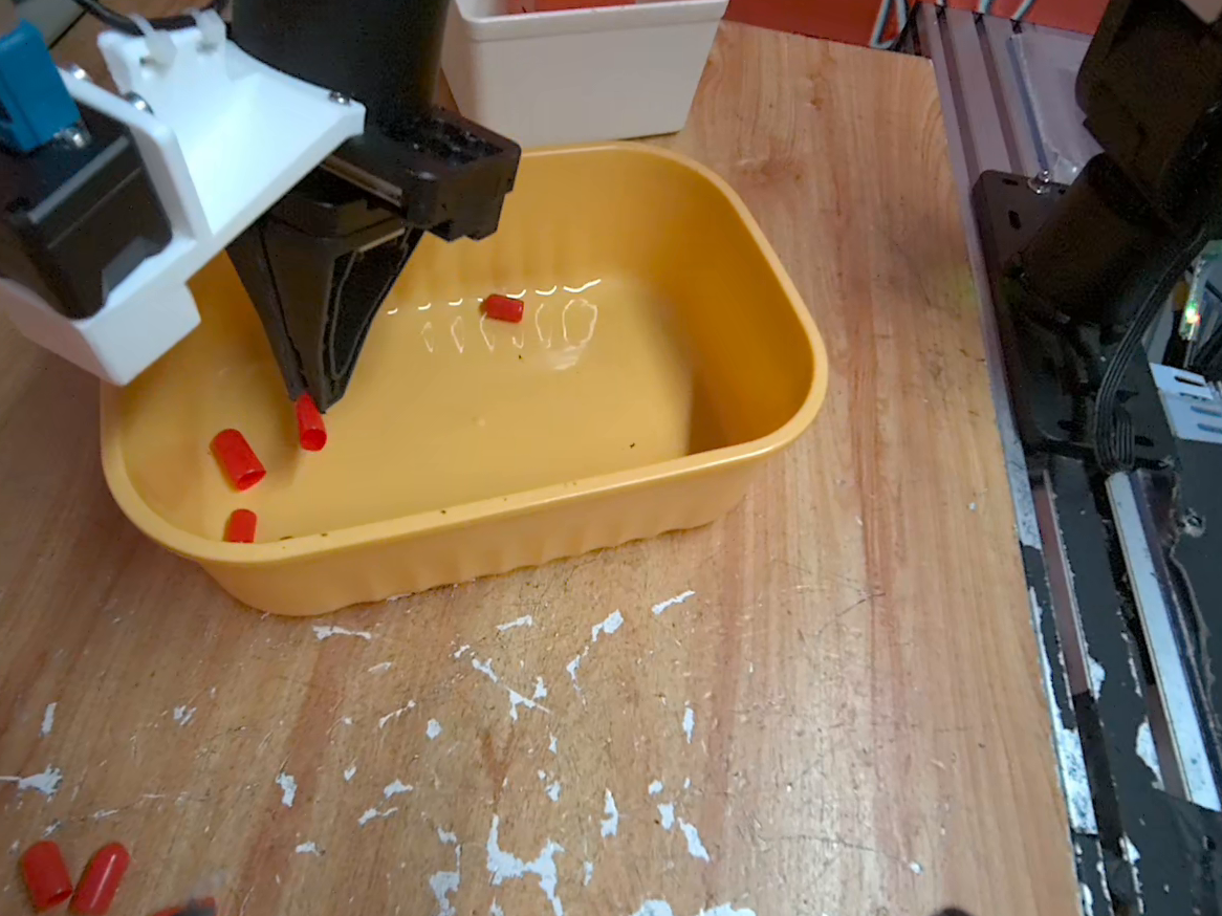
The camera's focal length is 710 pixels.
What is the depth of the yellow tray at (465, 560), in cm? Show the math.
Physical span ≈ 24.7 cm
Opposite edges: (102, 465), (798, 293)
Apparent span = √((798 − 102)² + (465 − 293)²) = 717 px
Depth = focal length × physical span / apparent span = 710 × 24.7 / 717 = 24.5 cm
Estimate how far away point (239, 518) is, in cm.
27.4
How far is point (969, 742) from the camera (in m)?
0.261
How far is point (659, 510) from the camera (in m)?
0.260
